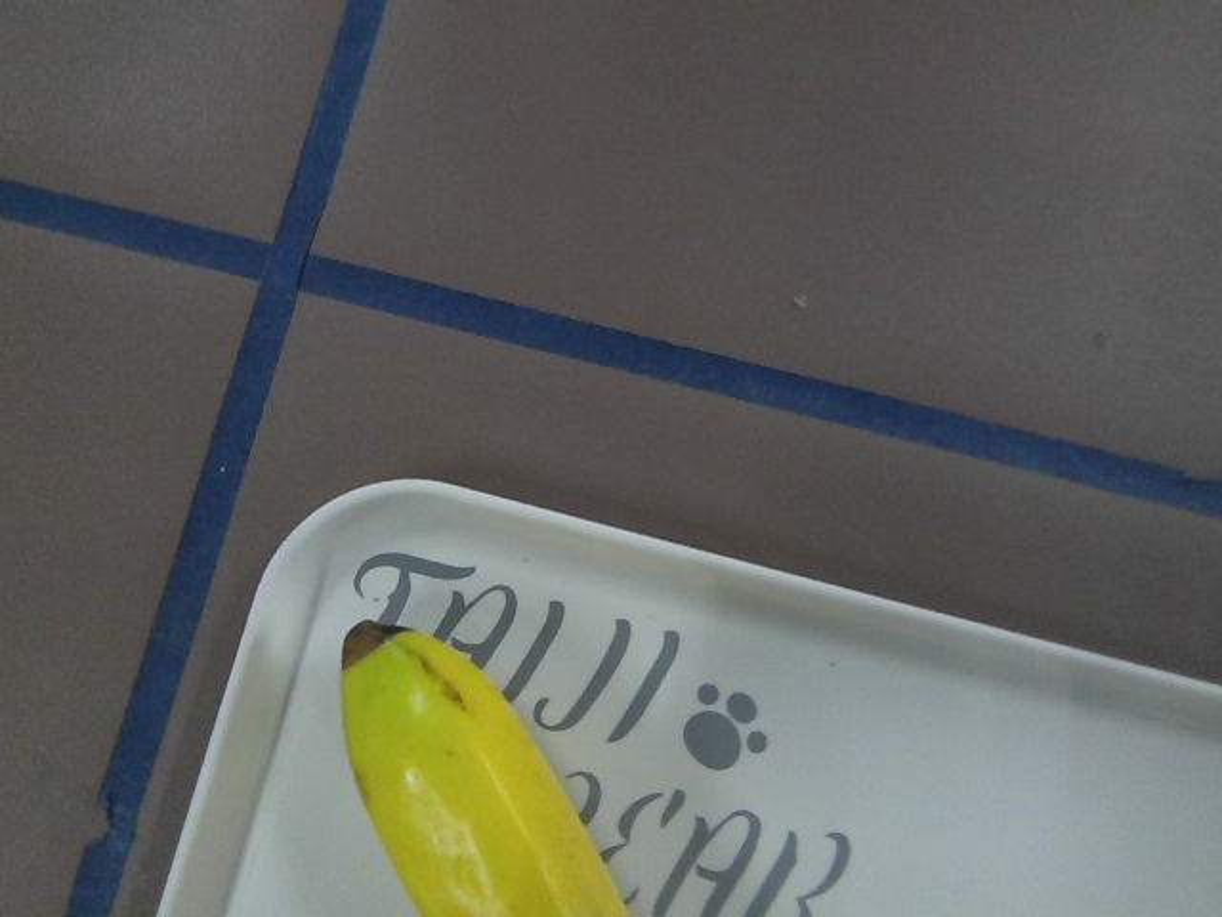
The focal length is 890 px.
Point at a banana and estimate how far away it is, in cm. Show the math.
Pixel: (482, 831)
Endpoints: (379, 832), (534, 746)
Size in pixels = √((534 − 379)² + (832 − 746)²) = 177 px
True size ≈ 3.4 cm
Depth = focal length × true size ÷ size in pixels = 890 × 3.4 ÷ 177 = 17.1 cm
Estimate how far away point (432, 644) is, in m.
0.191
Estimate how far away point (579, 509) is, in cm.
21.7
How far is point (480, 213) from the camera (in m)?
0.226
